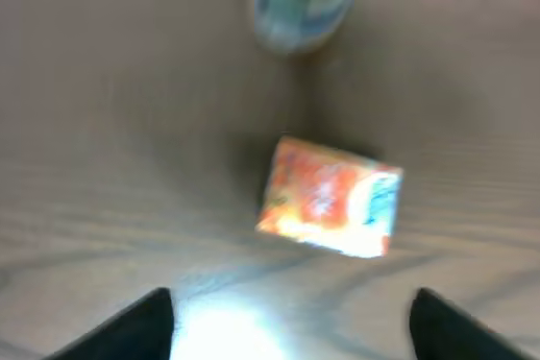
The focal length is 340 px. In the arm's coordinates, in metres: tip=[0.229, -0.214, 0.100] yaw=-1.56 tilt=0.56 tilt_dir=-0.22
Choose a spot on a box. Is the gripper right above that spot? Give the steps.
Box: pixel (333, 190)
Spot straight below the gripper: (261, 258)
Offset right in the image ≈ 0.034 m
Offset up in the image ≈ 0.039 m
Image right, in the arm's axes = (cos(yaw), sin(yaw)) = (cos(-1.56), sin(-1.56)) = (0.011, -1.000)
Image up, in the arm's axes = (-sin(yaw), cos(yaw)) = (1.000, 0.011)
Move = offset right × image right + offset up × image up = 0.034 × (0.011, -1.000) + 0.039 × (1.000, 0.011) = (0.039, -0.034) m
Target = tip + move = (0.229, -0.214) + (0.039, -0.034) = (0.268, -0.248) m
Distance to move = √(0.039² + (-0.034)²) = 0.052 m
Lined up (within 0.02 m)? 0.052 ≥ 0.02, so no
